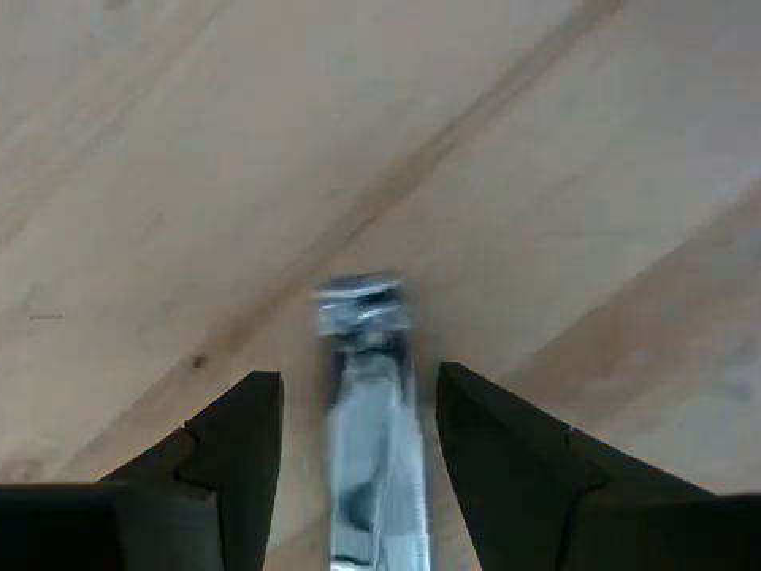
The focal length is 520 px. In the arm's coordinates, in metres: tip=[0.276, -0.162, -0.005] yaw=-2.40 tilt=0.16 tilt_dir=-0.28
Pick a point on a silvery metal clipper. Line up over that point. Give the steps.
Silvery metal clipper: at (363, 421)
Spot straight below the gripper: (357, 380)
Gap right in the picture ≈ 0.001 m
Gap up in the picture ≈ -0.008 m
Picture right, in the arm's axes = (cos(yaw), sin(yaw)) = (cos(-2.40), sin(-2.40)) = (-0.737, -0.675)
Picture up, in the arm's axes = (-sin(yaw), cos(yaw)) = (0.675, -0.737)
Move = gap right * picture right + gap up * picture up = 0.001 * (-0.737, -0.675) + (-0.008) * (0.675, -0.737) = (-0.006, 0.005) m
Goal = tip + move = (0.276, -0.162) + (-0.006, 0.005) = (0.270, -0.157) m
Length of the move = sqrt((-0.006)^2 + 0.005^2) = 0.008 m
Lined up to begin with (within 0.02 m)? 0.008 < 0.02, so yes
